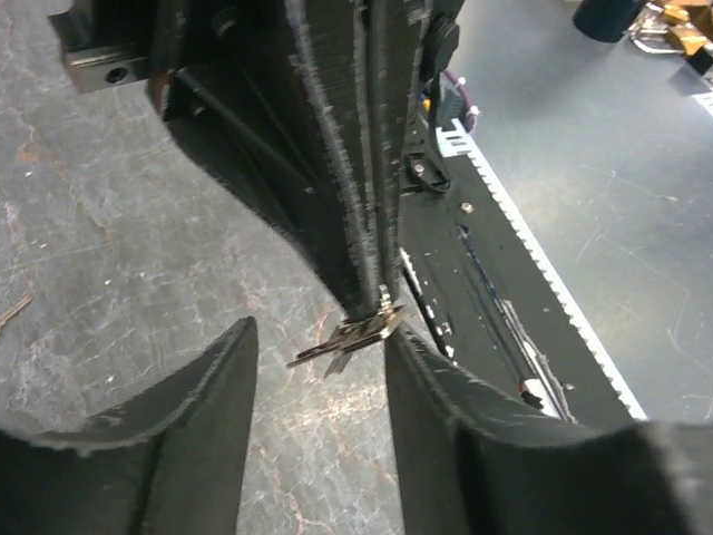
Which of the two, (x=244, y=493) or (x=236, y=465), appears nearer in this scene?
(x=236, y=465)

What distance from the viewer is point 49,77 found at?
0.42 meters

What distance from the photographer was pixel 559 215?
18.04 inches

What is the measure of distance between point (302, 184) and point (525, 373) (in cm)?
29.9

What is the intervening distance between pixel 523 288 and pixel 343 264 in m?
0.31

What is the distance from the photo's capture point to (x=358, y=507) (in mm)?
292

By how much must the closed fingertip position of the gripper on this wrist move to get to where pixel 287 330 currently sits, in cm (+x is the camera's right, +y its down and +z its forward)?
(-3.7, 2.6, 19.4)

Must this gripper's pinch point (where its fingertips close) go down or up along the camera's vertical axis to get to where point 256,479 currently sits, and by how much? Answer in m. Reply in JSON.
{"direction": "down", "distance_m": 0.109}

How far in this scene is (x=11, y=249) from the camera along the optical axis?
1.076ft

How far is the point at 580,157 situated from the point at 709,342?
0.21 m

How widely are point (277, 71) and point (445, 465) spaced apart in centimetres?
8.7

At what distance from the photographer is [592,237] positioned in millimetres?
452

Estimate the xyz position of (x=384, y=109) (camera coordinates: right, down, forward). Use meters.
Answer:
(0.006, -0.035, 0.107)

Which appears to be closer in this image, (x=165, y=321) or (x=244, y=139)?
(x=244, y=139)

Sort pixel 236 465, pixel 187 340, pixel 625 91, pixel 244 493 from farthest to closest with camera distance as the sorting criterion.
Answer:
pixel 625 91
pixel 187 340
pixel 244 493
pixel 236 465

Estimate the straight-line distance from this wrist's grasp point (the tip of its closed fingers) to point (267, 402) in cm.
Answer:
18.4

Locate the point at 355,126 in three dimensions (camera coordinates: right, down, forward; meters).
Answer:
(0.000, -0.030, 0.105)

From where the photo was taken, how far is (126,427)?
69 millimetres

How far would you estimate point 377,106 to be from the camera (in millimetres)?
106

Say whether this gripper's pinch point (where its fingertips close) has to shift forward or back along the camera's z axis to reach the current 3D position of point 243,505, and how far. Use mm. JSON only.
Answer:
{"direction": "forward", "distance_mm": 129}

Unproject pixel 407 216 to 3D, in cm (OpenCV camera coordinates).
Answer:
(4.3, -4.4, 42.0)

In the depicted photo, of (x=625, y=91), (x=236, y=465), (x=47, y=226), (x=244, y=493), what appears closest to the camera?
(x=236, y=465)

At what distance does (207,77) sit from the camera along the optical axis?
114 mm

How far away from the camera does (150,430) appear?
6.8cm

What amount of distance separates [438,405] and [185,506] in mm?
44

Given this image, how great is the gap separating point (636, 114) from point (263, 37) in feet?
1.94

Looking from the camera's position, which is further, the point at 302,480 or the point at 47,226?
the point at 47,226
